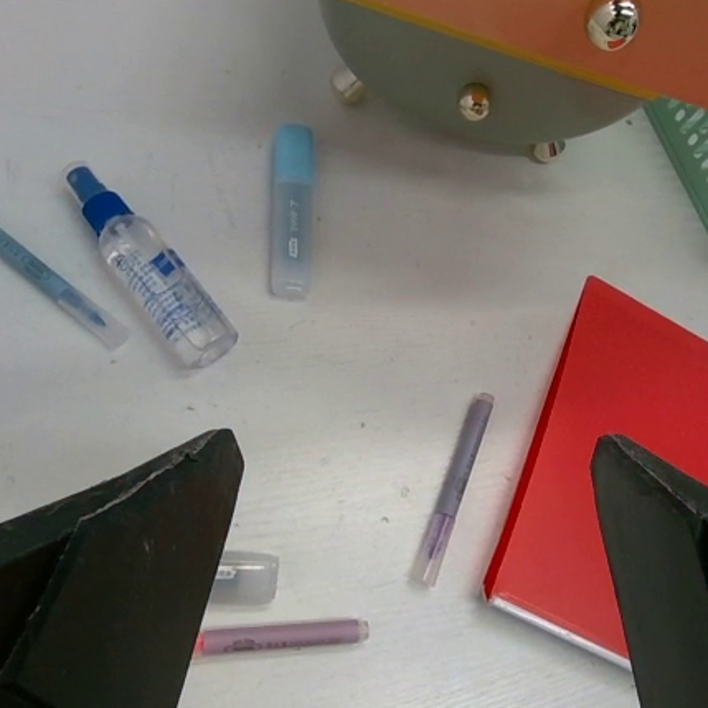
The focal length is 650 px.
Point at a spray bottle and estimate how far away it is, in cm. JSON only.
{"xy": [165, 286], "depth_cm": 34.2}
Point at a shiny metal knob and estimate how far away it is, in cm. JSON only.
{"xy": [613, 17], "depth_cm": 25.0}
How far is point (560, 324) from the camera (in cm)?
44.8
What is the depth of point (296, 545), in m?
0.342
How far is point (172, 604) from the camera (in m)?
0.115
